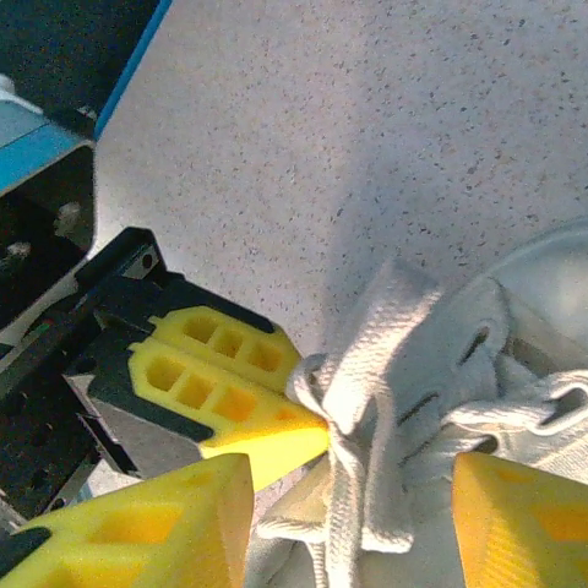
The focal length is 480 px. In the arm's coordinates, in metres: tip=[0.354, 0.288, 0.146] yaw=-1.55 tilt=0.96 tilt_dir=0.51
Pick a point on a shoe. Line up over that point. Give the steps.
Shoe: at (576, 364)
Going straight down, the gripper lands at: (533, 471)
Gap right in the picture ≈ 0.031 m
Gap up in the picture ≈ 0.032 m
Picture right, in the arm's axes = (cos(yaw), sin(yaw)) = (cos(-1.55), sin(-1.55)) = (0.021, -1.000)
Picture up, in the arm's axes = (-sin(yaw), cos(yaw)) = (1.000, 0.021)
Move = gap right × picture right + gap up × picture up = 0.031 × (0.021, -1.000) + 0.032 × (1.000, 0.021) = (0.033, -0.030) m
Goal = tip + move = (0.354, 0.288) + (0.033, -0.030) = (0.387, 0.258) m
Length of the move = √(0.033² + (-0.030)²) = 0.045 m
Lined up to begin with (within 0.02 m)? 0.045 ≥ 0.02, so no
